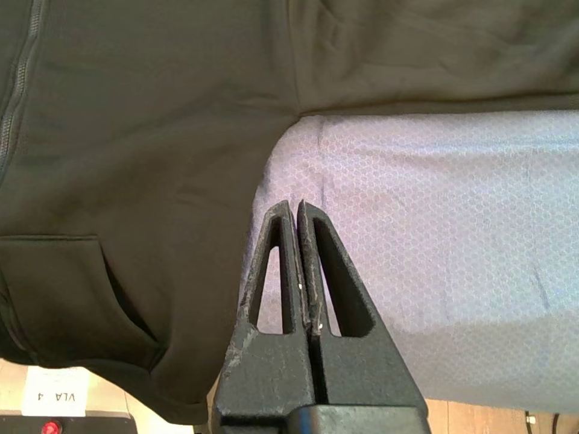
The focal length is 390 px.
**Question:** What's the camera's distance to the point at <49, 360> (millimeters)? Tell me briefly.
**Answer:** The point at <49, 360> sits 368 millimeters from the camera.

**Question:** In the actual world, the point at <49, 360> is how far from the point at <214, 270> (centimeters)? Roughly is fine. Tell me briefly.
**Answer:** Between the point at <49, 360> and the point at <214, 270>, the distance is 21 centimeters.

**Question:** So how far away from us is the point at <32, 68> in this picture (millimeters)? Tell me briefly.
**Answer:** The estimated depth of the point at <32, 68> from the camera is 348 millimeters.

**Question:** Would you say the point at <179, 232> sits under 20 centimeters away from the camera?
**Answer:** No

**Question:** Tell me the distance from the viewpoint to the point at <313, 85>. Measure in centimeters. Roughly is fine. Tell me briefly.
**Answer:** The point at <313, 85> appears at a camera distance of 34 centimeters.

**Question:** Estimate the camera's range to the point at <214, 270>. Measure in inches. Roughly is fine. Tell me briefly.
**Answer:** The estimated depth of the point at <214, 270> from the camera is 12 inches.

